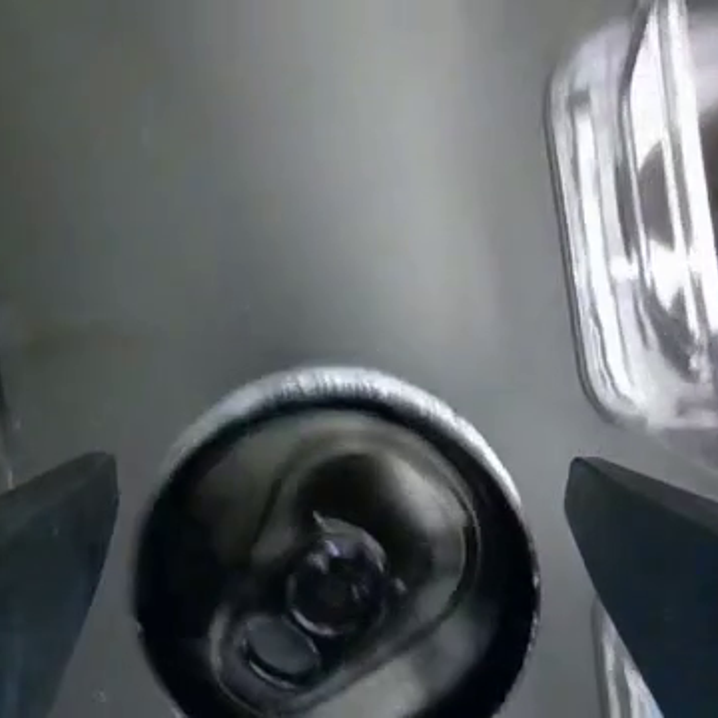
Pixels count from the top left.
The loose silver can at (330,539): nearer than 0.04 meters to the end effector's fingertips? Write 1 for yes and 0 for no. 1
